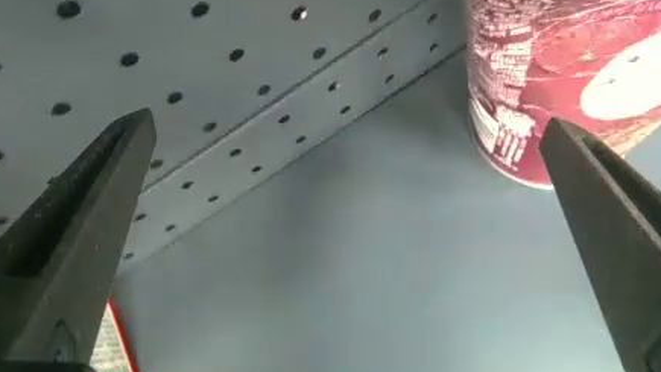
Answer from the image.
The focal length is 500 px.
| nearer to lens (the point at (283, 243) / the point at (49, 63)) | The point at (49, 63) |
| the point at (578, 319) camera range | 199 millimeters |
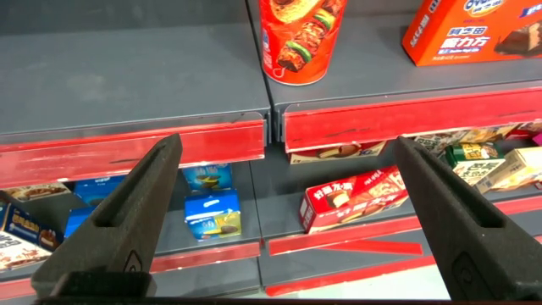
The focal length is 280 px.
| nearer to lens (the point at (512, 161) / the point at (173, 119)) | The point at (173, 119) |
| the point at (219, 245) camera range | 581 millimeters |
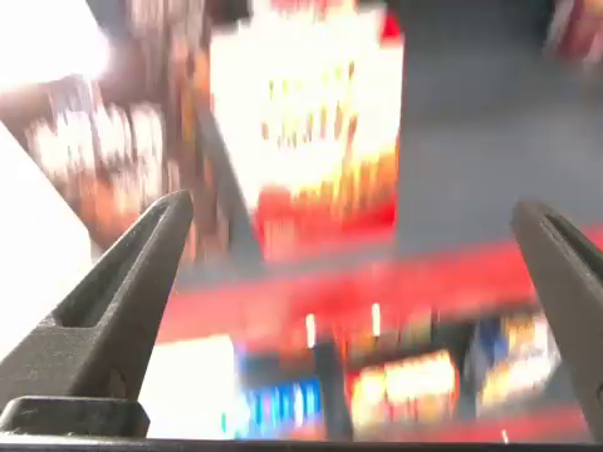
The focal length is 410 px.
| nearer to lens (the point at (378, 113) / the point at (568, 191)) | The point at (378, 113) |
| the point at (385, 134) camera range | 231 millimeters |
